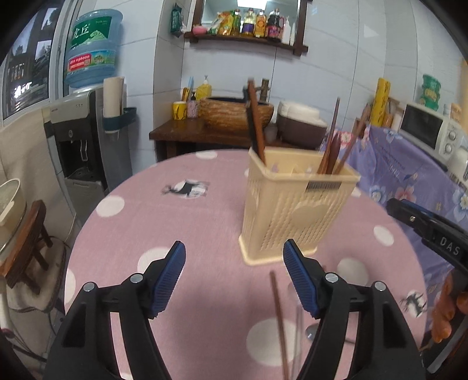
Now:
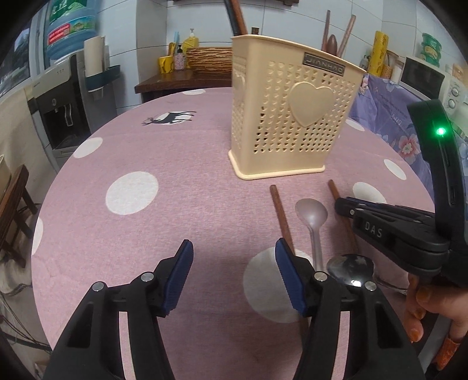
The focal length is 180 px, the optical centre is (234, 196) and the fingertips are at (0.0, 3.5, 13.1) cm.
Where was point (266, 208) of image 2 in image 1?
[266, 290]
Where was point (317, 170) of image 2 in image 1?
[310, 252]
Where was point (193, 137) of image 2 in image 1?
[208, 217]
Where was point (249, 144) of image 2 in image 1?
[256, 244]
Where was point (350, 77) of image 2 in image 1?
[345, 188]
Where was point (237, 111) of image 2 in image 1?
[250, 218]
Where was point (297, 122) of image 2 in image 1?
[296, 226]
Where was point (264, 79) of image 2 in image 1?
[273, 204]
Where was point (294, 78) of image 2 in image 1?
[297, 199]
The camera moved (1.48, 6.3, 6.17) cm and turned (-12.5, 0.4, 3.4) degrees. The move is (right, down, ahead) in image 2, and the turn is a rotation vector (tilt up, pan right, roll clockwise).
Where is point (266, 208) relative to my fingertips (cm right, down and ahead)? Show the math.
Same point in image 1: (266, 290)
Lens distortion: too large to triangulate
Estimated depth ≈ 18.3 cm
Right of the camera = (x − centre x) × depth / focal length = (266 − 234) × 18.3 / 180 = 3.3 cm
Down from the camera = (y − centre y) × depth / focal length = (208 − 196) × 18.3 / 180 = 1.2 cm
From the fingertips = (right, down, depth) − fingertips = (3.3, 1.2, 18.3) − (0.0, 3.5, 13.1) = (3.3, -2.3, 5.2) cm
Would the fingertips close on that exact spot? no
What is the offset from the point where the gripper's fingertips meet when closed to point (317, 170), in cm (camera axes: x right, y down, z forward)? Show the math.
Same point in image 1: (310, 252)
Lens distortion: too large to triangulate
Estimated depth ≈ 22.8 cm
Right of the camera ≈ 11.5 cm
Down from the camera ≈ -3.5 cm
From the fingertips = (right, down, depth) − fingertips = (11.5, -3.5, 22.8) − (0.0, 3.5, 13.1) = (11.5, -7.0, 9.7) cm
Would the fingertips close on that exact spot? no
